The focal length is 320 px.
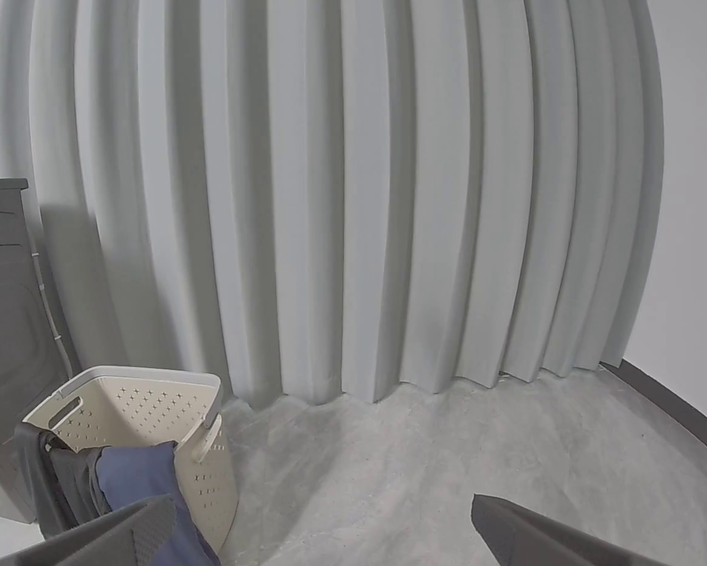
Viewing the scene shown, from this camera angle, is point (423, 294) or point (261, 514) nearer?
point (261, 514)

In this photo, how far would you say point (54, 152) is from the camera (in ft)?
2.27

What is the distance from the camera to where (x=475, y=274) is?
1091 mm

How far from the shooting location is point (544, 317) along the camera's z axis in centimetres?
111.6

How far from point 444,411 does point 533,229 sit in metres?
0.71

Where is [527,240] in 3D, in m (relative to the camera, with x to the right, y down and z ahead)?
(0.606, -0.161, 1.058)

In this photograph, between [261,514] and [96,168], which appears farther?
[96,168]

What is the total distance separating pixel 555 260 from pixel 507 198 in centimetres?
30.2

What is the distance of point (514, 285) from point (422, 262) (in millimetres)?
331

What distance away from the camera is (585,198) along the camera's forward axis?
41.47 inches

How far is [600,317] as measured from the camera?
3.933ft

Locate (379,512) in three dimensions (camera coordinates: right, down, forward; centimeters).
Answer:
(7.6, 53.7, 63.1)

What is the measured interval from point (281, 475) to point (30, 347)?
30.32 inches

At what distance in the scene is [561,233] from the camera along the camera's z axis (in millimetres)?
1037

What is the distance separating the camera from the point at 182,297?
0.85m

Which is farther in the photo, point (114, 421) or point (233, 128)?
point (233, 128)

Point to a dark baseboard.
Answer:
(703, 421)

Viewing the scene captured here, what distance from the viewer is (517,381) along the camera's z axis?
124.6 centimetres
